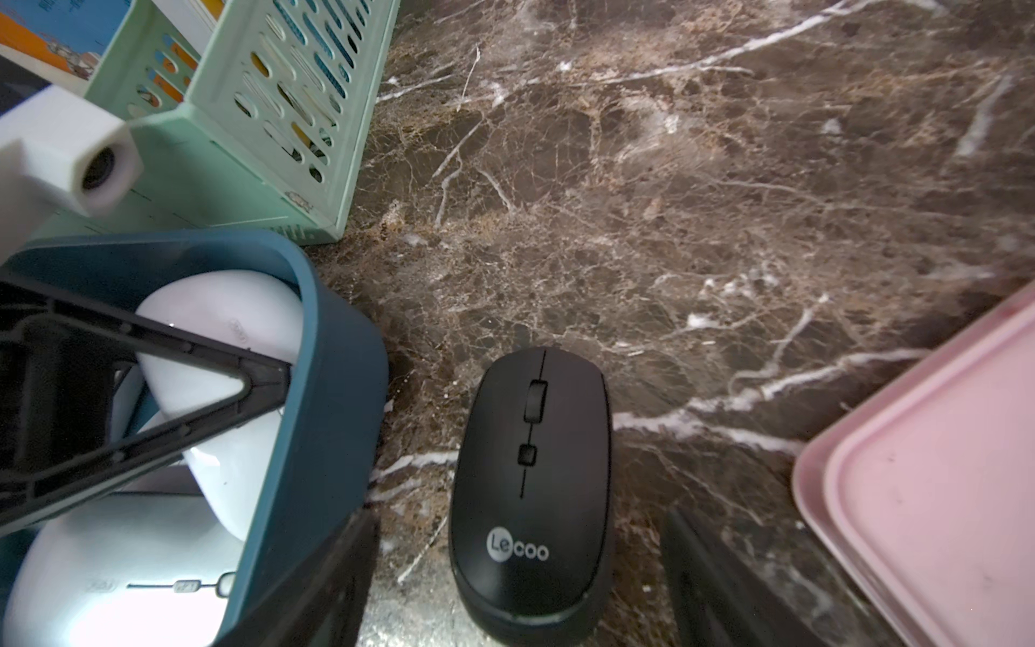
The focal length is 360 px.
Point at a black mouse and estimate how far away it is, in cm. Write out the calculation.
Position in the image: (530, 513)
Edge pixels: (453, 496), (611, 496)
Span in the image = 611 - 453 = 158 px
Real span ≈ 5.5 cm
Distance from the camera = focal length · real span / span in the image = 360 · 5.5 / 158 = 12.5 cm
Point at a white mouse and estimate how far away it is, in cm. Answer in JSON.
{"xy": [235, 306], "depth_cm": 14.0}
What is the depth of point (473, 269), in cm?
19.1
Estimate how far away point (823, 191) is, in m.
0.156
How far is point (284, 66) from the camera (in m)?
0.191
